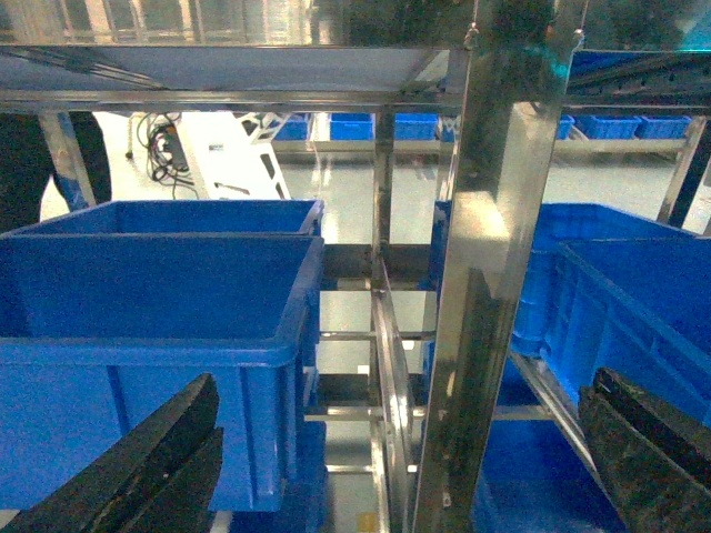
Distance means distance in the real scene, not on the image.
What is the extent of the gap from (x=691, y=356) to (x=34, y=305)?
31.91 inches

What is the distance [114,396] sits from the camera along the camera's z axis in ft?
1.133

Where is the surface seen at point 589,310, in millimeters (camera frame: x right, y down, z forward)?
(249, 36, 504)

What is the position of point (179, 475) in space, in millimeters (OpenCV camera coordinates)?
(-35, 37, 83)

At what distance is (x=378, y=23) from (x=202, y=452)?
148mm

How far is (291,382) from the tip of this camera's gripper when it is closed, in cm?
30.6

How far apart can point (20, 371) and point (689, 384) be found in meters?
0.513

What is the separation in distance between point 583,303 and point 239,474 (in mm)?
408

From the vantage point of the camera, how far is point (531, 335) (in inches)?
25.63

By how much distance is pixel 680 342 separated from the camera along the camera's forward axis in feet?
1.157

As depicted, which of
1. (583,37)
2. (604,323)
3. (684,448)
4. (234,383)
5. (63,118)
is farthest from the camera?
(63,118)

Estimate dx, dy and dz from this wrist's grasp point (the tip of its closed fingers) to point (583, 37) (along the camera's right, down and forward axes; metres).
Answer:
(0.069, -0.110, 0.062)

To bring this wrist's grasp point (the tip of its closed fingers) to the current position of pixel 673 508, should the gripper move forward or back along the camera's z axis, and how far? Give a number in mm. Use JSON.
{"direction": "back", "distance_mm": 23}

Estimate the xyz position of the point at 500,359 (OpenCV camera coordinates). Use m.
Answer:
(0.071, 0.044, 0.241)

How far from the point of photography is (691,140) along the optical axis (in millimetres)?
916

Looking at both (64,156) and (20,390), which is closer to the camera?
(20,390)

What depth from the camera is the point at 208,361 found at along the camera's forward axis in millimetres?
325

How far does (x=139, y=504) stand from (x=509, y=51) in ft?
0.563

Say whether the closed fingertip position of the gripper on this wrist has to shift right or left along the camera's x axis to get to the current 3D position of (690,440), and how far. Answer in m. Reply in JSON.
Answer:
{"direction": "right", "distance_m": 0.044}

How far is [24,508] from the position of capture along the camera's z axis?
1.299ft

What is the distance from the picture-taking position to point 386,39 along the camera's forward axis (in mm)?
162

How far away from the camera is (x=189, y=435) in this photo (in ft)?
0.285

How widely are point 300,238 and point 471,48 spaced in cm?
49.7

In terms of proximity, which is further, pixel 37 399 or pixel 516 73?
pixel 37 399

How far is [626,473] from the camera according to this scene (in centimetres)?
8.8

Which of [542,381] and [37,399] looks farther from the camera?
[542,381]

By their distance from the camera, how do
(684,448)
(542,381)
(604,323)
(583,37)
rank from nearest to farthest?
(684,448) → (583,37) → (604,323) → (542,381)
